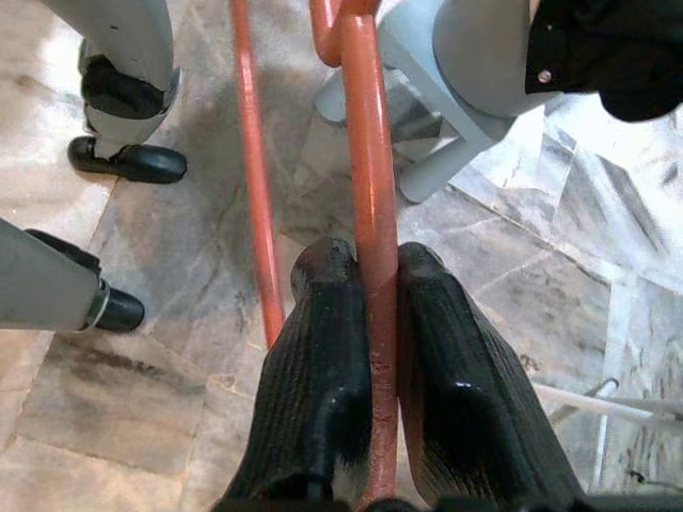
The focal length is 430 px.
Q1. Which of the point at (582, 270) and the point at (101, 186) is the camera farther from?
A1. the point at (582, 270)

Q2. Let me know the depth of the point at (26, 158). No need to be exact.
A2. 69 centimeters

Q3. Work out how far the point at (604, 18) is from the camera's viewpoint. No need to be exact.
A3. 44 centimeters

Q4. how far away is the point at (105, 361) from the camera in this shot
No need to be exact.
A4. 68 centimeters

Q5. From this vantage point, how far off is the point at (204, 273)? No need to be exact.
A5. 76 centimeters

Q6. In the actual world, the point at (26, 158) is how far from the point at (204, 273)? No need to be exact.
A6. 33 centimeters

Q7. How far off is the point at (416, 201) from whoever took this picture? No need to be exact.
A7. 92 centimeters

Q8. Let me check the distance from the point at (604, 18) to the point at (105, 361). No need to be exact.
A8. 80 centimeters

